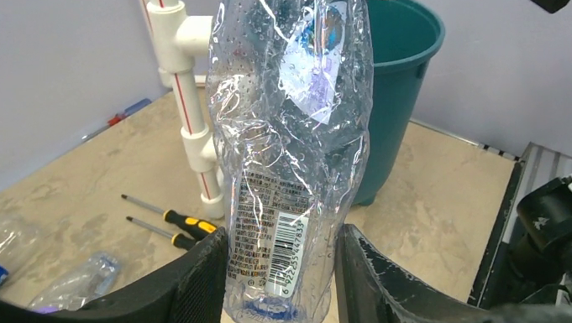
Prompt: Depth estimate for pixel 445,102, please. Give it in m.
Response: 0.74

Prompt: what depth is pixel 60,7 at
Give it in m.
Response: 0.62

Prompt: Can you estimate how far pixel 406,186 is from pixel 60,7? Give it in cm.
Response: 65

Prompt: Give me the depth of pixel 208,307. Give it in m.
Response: 0.10

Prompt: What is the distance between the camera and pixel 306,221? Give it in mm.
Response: 124

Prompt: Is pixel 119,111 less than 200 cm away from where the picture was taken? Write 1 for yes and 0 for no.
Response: 1

